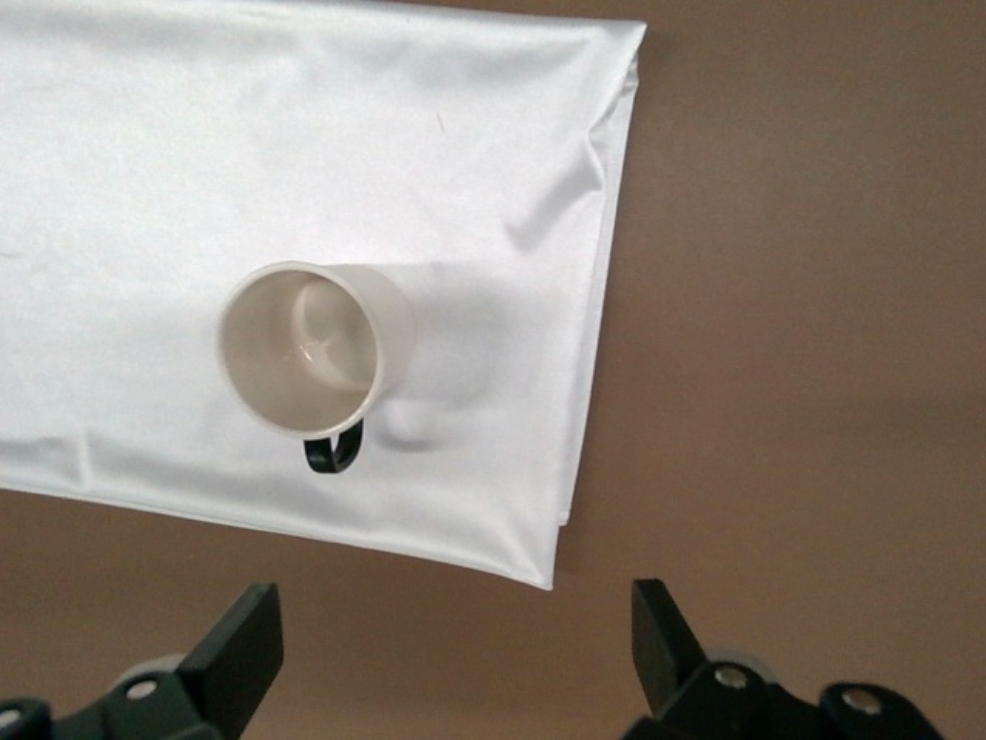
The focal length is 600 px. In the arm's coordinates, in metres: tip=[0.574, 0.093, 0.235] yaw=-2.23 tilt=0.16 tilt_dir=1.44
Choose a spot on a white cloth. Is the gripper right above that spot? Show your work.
White cloth: pixel (190, 145)
Going straight down, the gripper lands at: (523, 396)
Gap right in the picture: about -0.216 m
Gap up in the picture: about 0.163 m
Picture right, in the arm's axes = (cos(yaw), sin(yaw)) = (cos(-2.23), sin(-2.23)) = (-0.612, -0.790)
Picture up, in the arm's axes = (-sin(yaw), cos(yaw)) = (0.790, -0.612)
Move = gap right * picture right + gap up * picture up = -0.216 * (-0.612, -0.790) + 0.163 * (0.790, -0.612) = (0.261, 0.071) m
Target = tip + move = (0.574, 0.093) + (0.261, 0.071) = (0.835, 0.164) m
Length of the move = sqrt(0.261^2 + 0.071^2) = 0.270 m
Lined up (within 0.02 m)? 0.270 >= 0.02, so no
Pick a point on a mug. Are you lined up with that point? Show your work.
Mug: pixel (316, 338)
Going straight down, the gripper lands at: (523, 396)
Gap right in the picture: about -0.139 m
Gap up in the picture: about 0.038 m
Picture right, in the arm's axes = (cos(yaw), sin(yaw)) = (cos(-2.23), sin(-2.23)) = (-0.612, -0.790)
Picture up, in the arm's axes = (-sin(yaw), cos(yaw)) = (0.790, -0.612)
Move = gap right * picture right + gap up * picture up = -0.139 * (-0.612, -0.790) + 0.038 * (0.790, -0.612) = (0.115, 0.087) m
Target = tip + move = (0.574, 0.093) + (0.115, 0.087) = (0.689, 0.180) m
Length of the move = sqrt(0.115^2 + 0.087^2) = 0.144 m
Lined up (within 0.02 m)? 0.144 >= 0.02, so no
